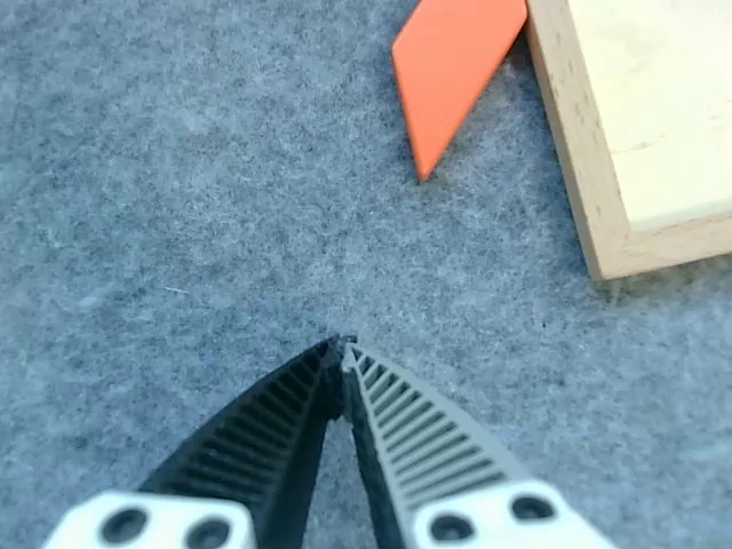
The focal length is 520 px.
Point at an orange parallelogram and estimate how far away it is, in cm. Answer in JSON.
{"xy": [453, 42], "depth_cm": 12.6}
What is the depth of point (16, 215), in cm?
14.8
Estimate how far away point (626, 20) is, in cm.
12.9
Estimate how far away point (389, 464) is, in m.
0.085
